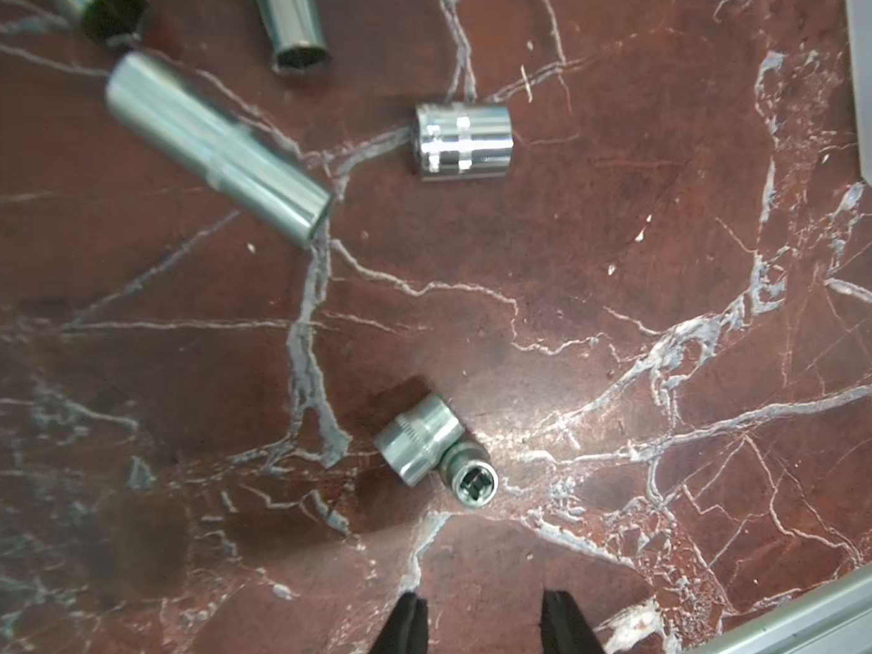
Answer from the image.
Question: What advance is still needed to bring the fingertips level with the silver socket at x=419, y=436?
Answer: 0.037 m or so.

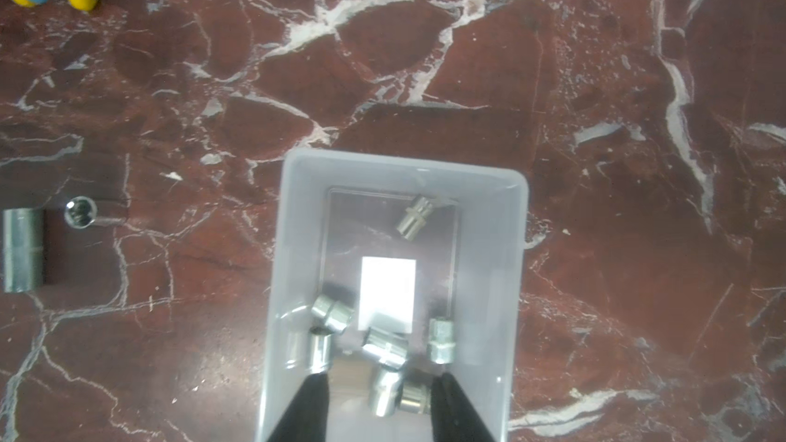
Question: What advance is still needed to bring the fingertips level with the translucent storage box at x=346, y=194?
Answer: 0.129 m or so.

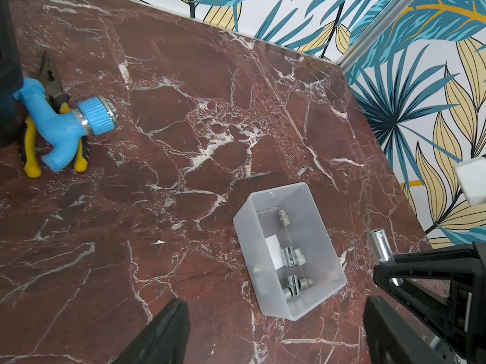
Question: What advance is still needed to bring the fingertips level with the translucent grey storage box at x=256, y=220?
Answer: 0.180 m or so.

